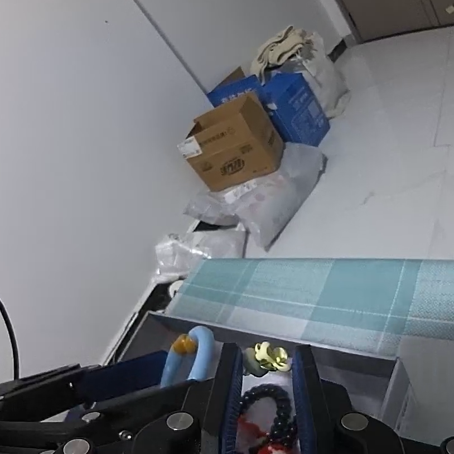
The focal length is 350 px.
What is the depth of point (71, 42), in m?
0.761
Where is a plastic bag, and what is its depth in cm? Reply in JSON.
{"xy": [180, 254], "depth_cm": 103.1}
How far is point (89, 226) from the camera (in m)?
0.911
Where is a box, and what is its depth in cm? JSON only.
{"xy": [232, 143], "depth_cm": 98.8}
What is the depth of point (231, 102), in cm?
103.0
